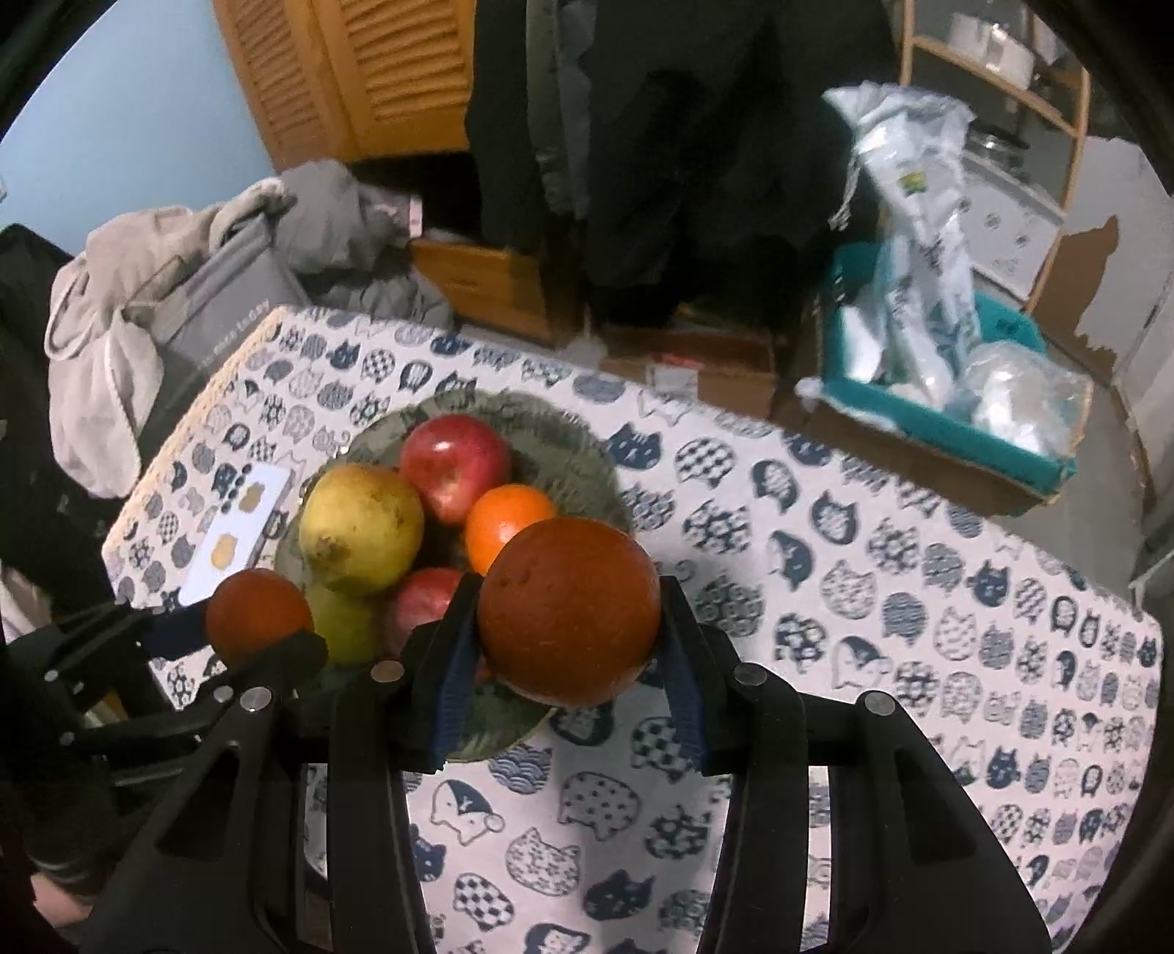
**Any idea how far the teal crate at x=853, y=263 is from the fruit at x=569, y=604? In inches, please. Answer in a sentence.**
The distance from the teal crate at x=853, y=263 to the fruit at x=569, y=604 is 22.0 in.

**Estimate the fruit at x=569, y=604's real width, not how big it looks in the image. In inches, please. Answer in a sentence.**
In reality, the fruit at x=569, y=604 is 1.6 in wide.

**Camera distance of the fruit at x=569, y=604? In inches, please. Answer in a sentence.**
Along the camera's viewing axis, the fruit at x=569, y=604 is 3.5 in out.

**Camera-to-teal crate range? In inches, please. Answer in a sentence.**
The range from the camera to the teal crate is 16.7 in.

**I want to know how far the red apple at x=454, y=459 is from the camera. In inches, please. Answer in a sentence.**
The distance between the lens and the red apple at x=454, y=459 is 10.5 in.

